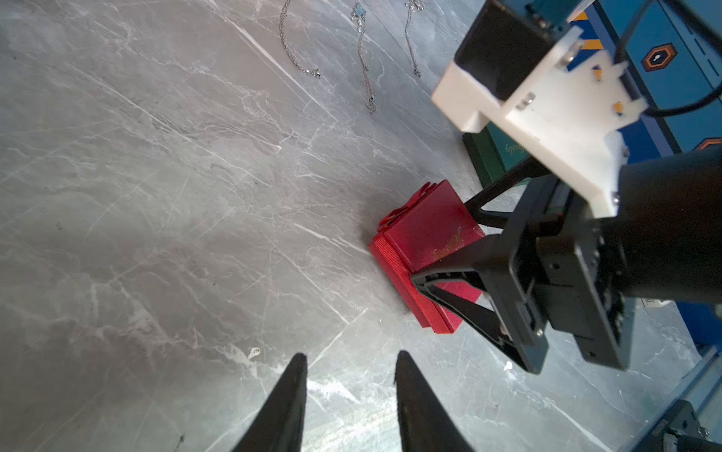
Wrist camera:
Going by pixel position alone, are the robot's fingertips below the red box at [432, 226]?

Yes.

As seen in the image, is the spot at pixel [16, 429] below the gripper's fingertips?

Yes.

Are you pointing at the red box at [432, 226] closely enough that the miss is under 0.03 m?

No.

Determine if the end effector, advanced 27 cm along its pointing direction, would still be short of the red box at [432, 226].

No.

